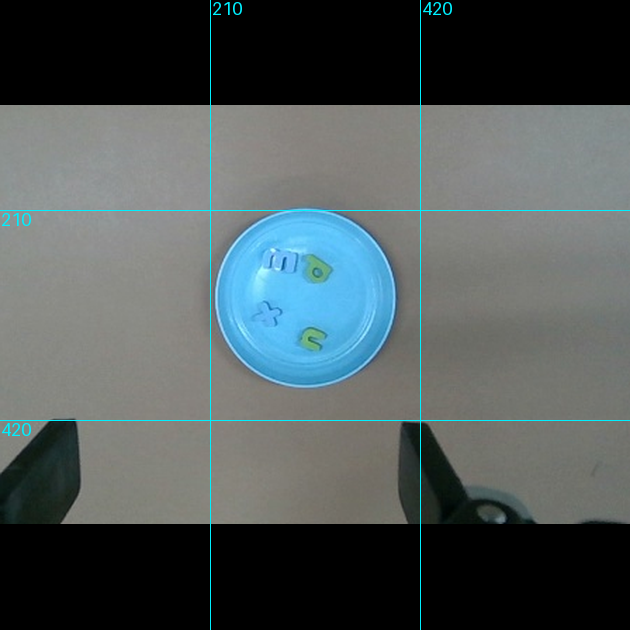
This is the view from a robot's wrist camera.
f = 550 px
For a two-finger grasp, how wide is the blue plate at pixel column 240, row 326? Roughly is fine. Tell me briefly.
20 centimeters or so.
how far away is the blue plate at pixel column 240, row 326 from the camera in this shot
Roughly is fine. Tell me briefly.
The blue plate at pixel column 240, row 326 sits about 62 centimeters away.
